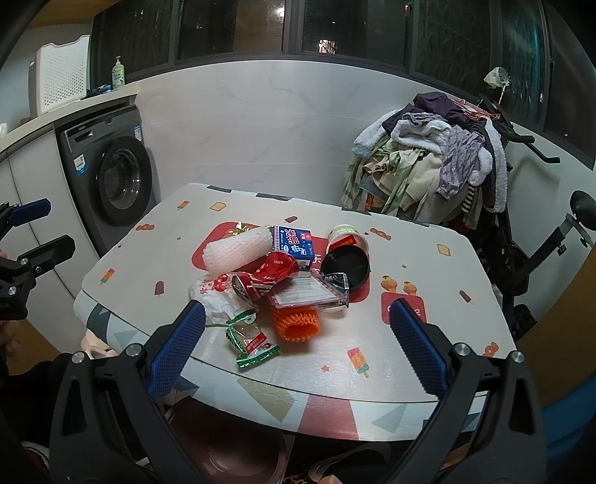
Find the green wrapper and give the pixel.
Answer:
(249, 341)

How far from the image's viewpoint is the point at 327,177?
132.8 cm

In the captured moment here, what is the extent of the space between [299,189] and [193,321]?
1.321 meters

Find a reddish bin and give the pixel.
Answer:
[223, 446]

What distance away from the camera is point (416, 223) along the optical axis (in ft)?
2.067

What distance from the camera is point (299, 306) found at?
0.305 m

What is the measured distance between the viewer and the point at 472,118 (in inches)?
25.78

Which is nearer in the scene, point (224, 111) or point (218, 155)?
point (224, 111)

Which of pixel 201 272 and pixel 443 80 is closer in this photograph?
pixel 201 272

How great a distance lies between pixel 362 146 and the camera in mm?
1051

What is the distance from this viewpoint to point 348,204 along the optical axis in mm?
1272

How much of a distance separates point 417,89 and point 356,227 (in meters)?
1.048

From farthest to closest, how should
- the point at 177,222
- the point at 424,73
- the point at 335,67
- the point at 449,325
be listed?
the point at 424,73 > the point at 335,67 > the point at 177,222 > the point at 449,325

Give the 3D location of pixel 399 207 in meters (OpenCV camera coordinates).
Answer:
(0.389, -0.118, 0.822)

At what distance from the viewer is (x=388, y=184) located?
86.8 cm

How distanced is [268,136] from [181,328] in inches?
49.24

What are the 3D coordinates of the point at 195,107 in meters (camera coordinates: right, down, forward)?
(-0.572, -0.728, 1.030)

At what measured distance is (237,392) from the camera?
0.869 ft

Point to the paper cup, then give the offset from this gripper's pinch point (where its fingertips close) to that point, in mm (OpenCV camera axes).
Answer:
(348, 238), offset (98, -36, 316)

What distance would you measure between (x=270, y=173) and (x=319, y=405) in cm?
123.3
